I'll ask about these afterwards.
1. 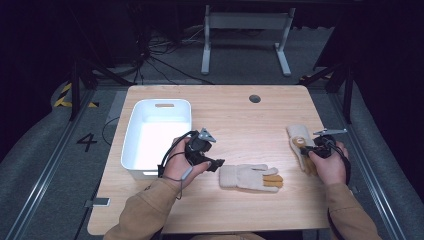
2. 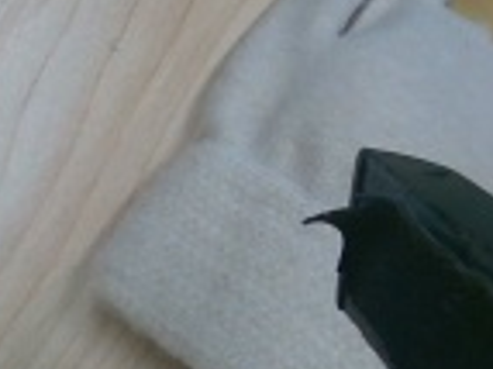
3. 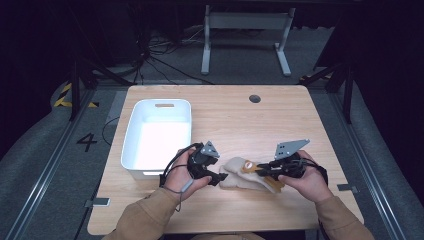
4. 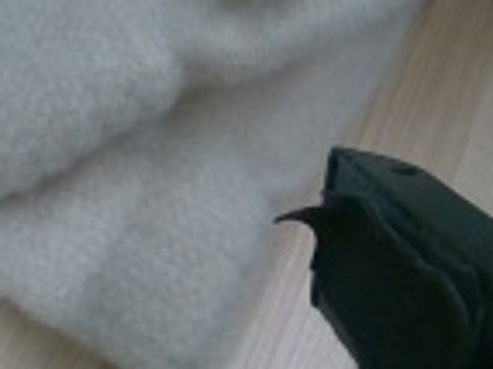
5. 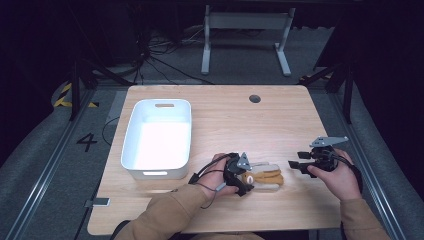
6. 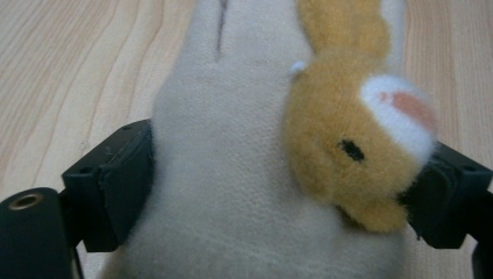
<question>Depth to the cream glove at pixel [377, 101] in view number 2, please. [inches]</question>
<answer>8.1 in</answer>
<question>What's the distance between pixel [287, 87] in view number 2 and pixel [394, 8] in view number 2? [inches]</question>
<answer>2.0 in</answer>
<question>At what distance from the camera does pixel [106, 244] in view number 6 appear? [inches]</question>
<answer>2.4 in</answer>
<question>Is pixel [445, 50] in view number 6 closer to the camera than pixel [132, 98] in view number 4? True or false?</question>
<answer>true</answer>
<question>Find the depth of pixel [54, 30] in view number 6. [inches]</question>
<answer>5.2 in</answer>
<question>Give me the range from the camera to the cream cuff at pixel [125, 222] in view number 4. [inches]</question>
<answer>6.4 in</answer>
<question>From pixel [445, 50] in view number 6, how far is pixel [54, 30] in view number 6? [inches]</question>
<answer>8.0 in</answer>
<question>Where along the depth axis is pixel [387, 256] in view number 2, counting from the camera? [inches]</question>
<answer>3.9 in</answer>
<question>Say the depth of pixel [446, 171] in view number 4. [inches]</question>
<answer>8.7 in</answer>
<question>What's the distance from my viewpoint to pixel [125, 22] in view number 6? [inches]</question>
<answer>5.3 in</answer>
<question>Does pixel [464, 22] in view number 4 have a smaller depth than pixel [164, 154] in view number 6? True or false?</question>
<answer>false</answer>
